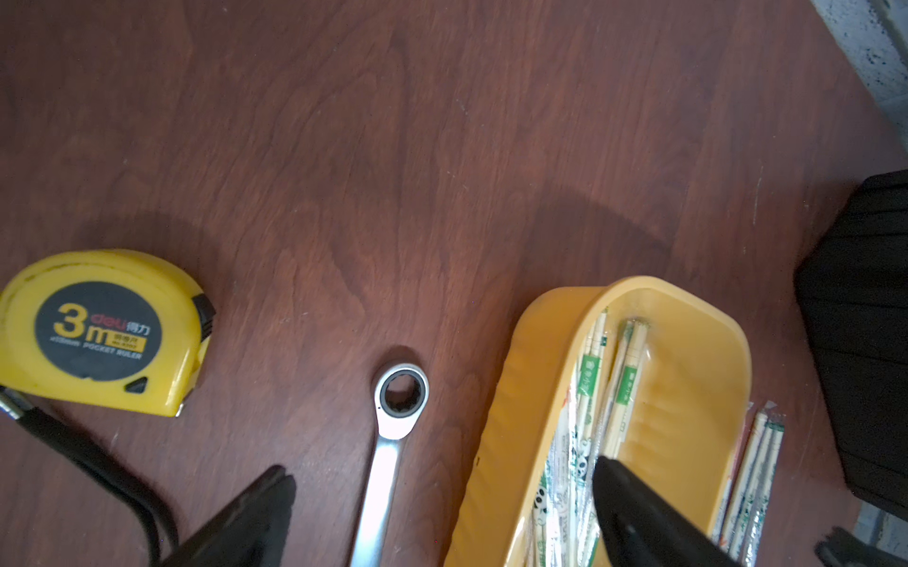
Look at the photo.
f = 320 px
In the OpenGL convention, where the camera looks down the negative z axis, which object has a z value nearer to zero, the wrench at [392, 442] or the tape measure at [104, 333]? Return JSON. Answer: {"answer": "the tape measure"}
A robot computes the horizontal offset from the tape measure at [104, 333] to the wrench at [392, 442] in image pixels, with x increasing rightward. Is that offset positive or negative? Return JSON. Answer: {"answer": "positive"}
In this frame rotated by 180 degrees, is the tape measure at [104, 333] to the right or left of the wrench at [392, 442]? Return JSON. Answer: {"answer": "right"}
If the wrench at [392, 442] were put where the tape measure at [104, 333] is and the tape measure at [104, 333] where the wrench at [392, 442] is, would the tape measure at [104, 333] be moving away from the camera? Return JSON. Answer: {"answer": "yes"}
